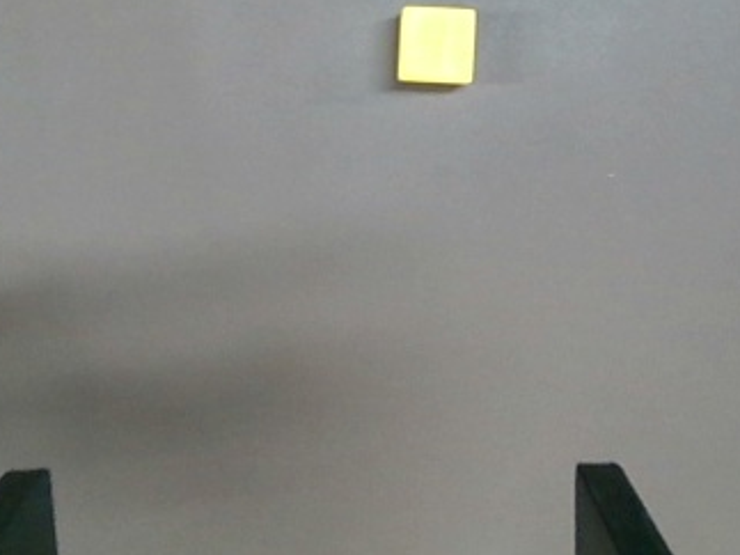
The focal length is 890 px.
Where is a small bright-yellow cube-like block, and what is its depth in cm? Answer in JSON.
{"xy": [438, 35], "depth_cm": 60.1}
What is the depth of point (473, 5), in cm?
63.3
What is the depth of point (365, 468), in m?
0.653
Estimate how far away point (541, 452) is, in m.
0.652
